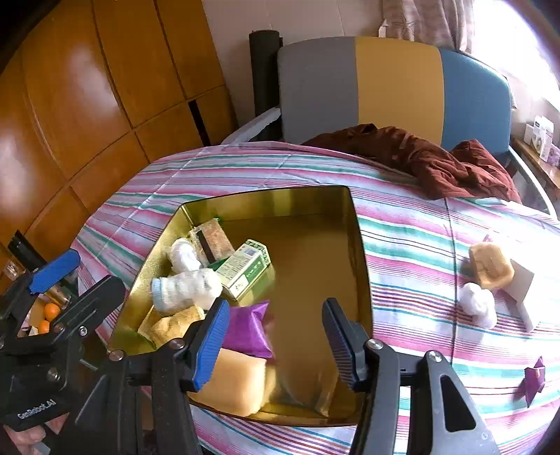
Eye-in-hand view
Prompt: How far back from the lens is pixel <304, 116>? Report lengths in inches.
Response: 34.0

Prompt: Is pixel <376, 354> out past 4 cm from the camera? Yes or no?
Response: Yes.

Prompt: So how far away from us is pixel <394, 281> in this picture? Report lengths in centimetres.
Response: 22.5

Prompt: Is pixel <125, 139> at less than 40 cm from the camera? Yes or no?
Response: No.

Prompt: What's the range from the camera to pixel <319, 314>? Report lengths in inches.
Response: 8.8

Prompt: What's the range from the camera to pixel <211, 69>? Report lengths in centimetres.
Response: 96.6

